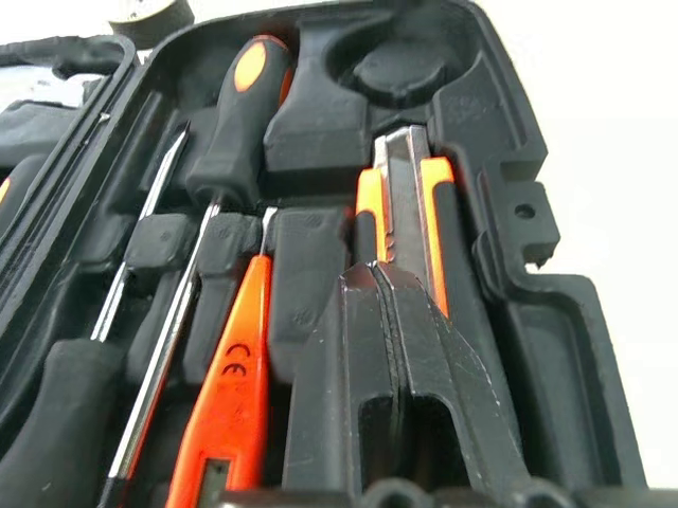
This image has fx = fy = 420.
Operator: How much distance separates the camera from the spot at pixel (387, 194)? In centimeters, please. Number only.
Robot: 12.4
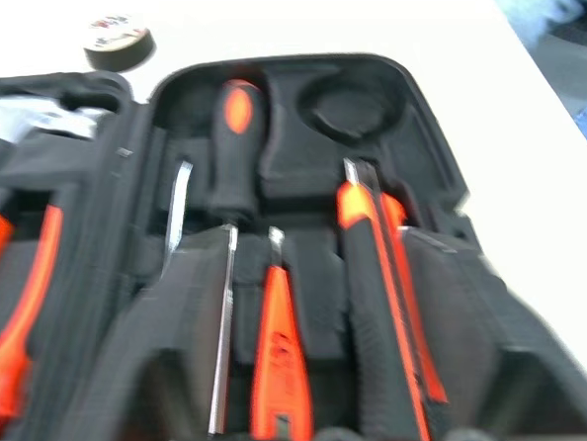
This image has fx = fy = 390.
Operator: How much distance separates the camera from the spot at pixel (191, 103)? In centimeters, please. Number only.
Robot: 21.5
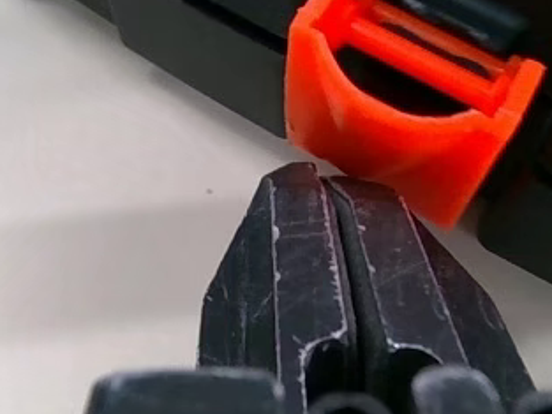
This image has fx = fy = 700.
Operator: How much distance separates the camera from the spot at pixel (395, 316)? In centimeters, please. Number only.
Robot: 6.3
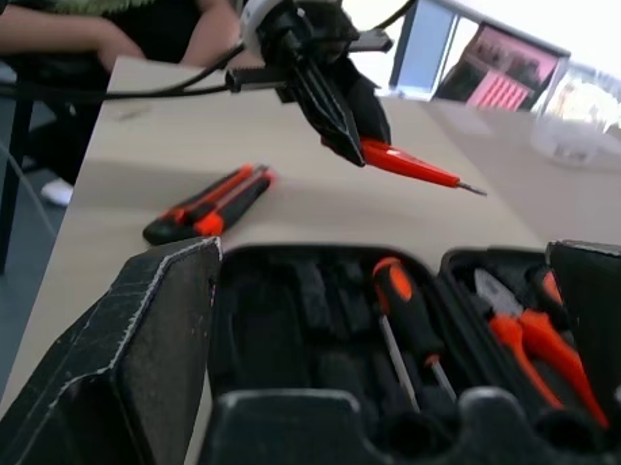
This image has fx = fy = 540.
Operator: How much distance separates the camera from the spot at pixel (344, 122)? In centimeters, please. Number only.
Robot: 31.2
